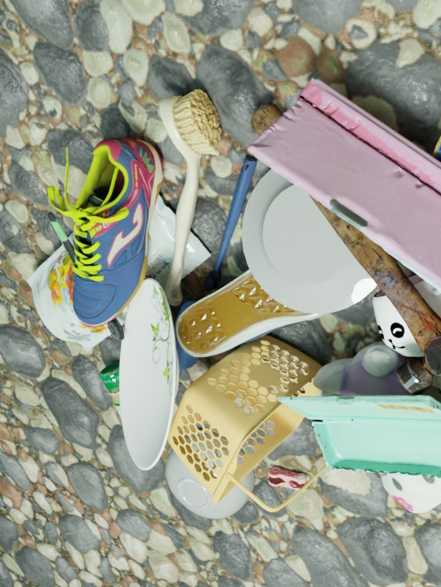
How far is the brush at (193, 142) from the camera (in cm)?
86.7
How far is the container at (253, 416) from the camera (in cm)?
88.1
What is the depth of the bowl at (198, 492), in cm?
106.9
